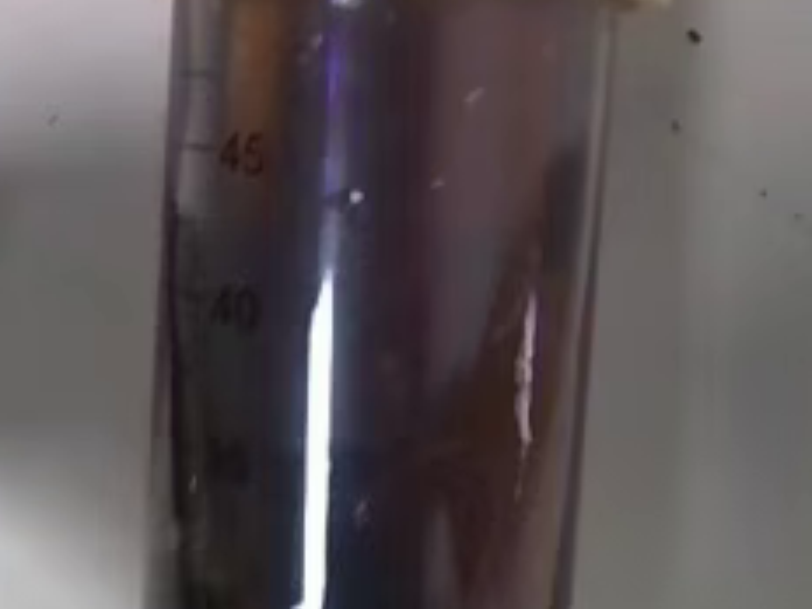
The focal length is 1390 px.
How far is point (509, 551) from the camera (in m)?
0.08
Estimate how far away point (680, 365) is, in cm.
10.2
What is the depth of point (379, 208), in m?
0.07
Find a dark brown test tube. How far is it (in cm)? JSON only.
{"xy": [390, 477], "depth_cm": 7.5}
